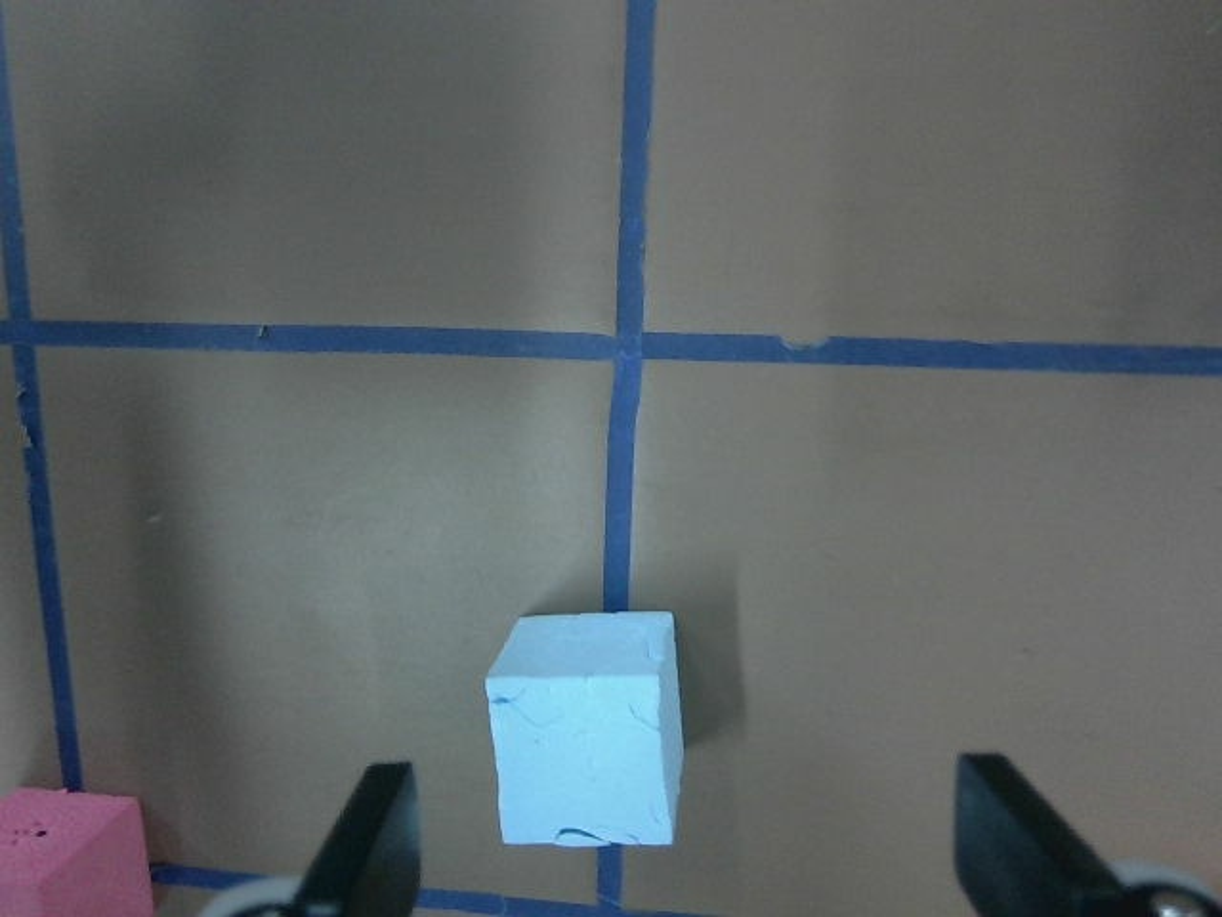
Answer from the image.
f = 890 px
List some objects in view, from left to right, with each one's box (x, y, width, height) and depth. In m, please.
1. pink foam block: [0, 789, 153, 128], 0.351 m
2. light blue foam block: [485, 611, 199, 235], 0.289 m

